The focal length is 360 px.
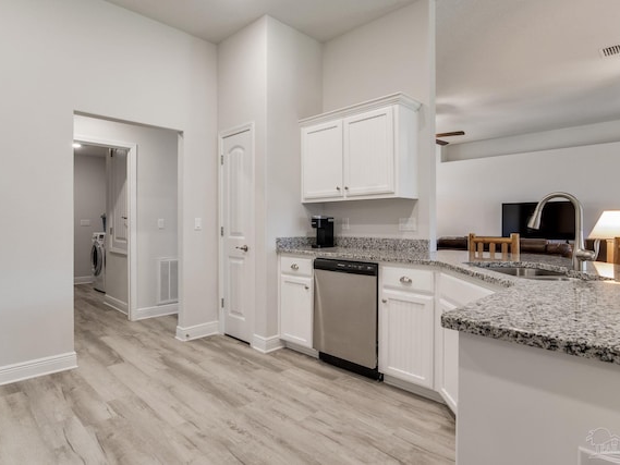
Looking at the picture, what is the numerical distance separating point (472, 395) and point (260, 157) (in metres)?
2.80

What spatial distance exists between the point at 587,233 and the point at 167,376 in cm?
758

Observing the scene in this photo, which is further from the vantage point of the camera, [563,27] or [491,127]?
[491,127]

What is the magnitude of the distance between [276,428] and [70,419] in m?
1.20

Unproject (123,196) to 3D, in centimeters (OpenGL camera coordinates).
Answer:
(-239, 46, -459)

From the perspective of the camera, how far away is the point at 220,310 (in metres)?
3.75

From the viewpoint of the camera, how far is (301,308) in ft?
10.4

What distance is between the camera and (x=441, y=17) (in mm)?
3442

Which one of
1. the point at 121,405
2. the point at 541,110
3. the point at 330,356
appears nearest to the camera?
the point at 121,405

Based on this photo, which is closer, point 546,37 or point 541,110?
point 546,37

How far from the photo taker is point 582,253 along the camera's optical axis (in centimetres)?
175

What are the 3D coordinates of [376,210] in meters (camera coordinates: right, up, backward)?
(0.60, 0.20, -3.34)

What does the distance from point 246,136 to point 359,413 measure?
2518 millimetres

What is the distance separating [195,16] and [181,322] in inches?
113

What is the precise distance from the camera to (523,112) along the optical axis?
6504 millimetres

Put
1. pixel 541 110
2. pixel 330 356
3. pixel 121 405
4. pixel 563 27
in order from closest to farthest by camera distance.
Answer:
pixel 121 405 → pixel 330 356 → pixel 563 27 → pixel 541 110

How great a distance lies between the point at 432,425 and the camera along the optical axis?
2.10 metres

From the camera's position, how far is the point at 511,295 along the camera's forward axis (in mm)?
1181

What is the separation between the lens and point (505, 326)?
2.66 ft

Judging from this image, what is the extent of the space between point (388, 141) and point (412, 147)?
24 cm

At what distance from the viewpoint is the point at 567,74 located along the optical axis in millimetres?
4853

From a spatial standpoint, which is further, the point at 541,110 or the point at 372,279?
the point at 541,110

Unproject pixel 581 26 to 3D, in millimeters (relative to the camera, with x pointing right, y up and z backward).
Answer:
(2616, 1989, -3609)
